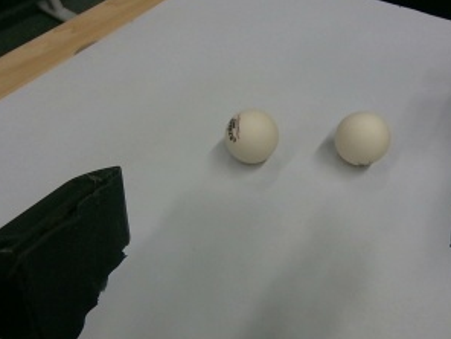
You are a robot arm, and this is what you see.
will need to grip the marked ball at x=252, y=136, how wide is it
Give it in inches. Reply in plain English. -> Approximately 1.5 inches.
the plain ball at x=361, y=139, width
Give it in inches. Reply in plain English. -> About 1.5 inches across.
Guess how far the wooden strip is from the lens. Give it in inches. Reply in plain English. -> The depth is 14.6 inches.
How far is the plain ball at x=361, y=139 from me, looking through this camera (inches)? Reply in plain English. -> Roughly 9.1 inches.
